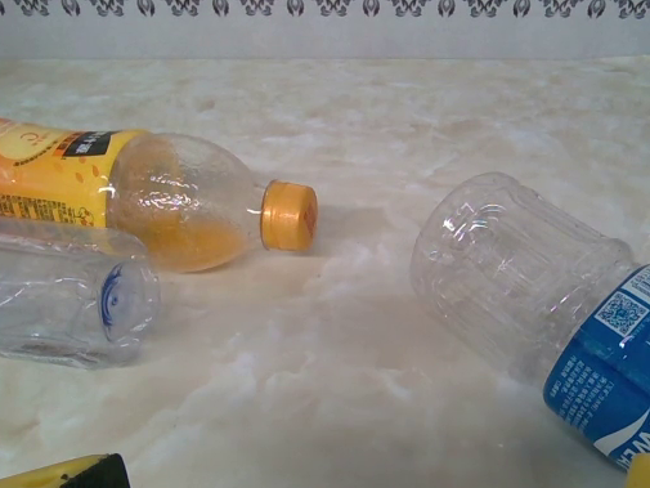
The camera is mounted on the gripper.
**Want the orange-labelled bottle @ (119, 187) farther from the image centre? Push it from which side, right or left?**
right

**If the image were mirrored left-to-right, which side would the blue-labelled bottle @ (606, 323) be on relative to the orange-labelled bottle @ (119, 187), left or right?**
left

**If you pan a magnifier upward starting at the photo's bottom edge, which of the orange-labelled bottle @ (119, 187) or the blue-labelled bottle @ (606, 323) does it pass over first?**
the blue-labelled bottle

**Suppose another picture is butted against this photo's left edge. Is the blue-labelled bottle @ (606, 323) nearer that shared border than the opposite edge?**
no

